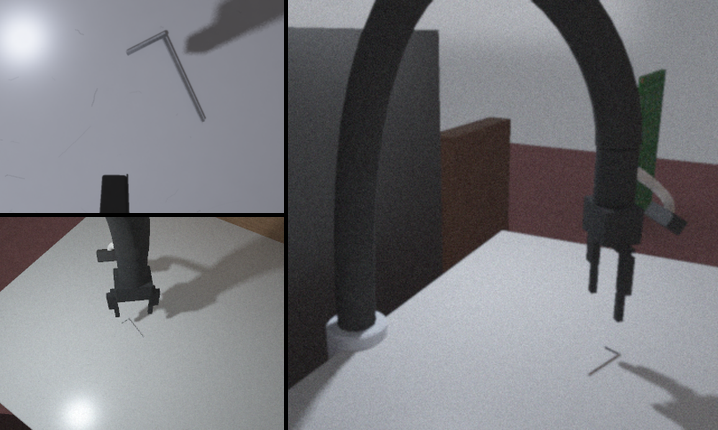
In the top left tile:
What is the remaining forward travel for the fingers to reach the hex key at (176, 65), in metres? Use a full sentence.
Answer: The fingertips would draw level with the hex key at (176, 65) after a forward move of 0.088 metres.
